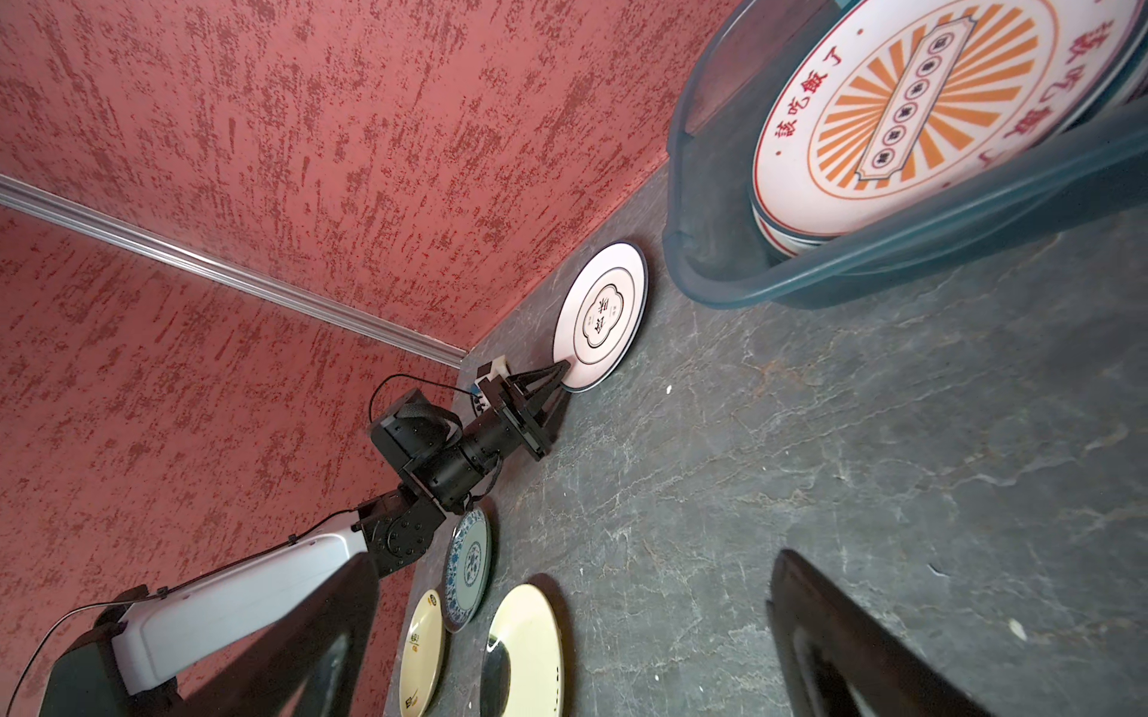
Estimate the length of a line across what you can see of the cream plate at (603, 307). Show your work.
Physical span ≈ 17.9 cm
Opposite edges: (568, 389), (631, 244)
Span in the image = sqrt((631 - 568)^2 + (389 - 244)^2) = 158 px
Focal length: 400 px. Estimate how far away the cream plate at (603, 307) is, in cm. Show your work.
Distance from the camera = focal length * physical span / span in the image = 400 * 17.9 / 158 = 45.3 cm
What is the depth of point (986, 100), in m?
0.199
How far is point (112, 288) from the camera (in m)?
0.709
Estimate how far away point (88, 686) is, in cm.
28.8
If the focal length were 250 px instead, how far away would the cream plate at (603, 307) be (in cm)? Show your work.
Distance from the camera = focal length * physical span / span in the image = 250 * 17.9 / 158 = 28.3 cm
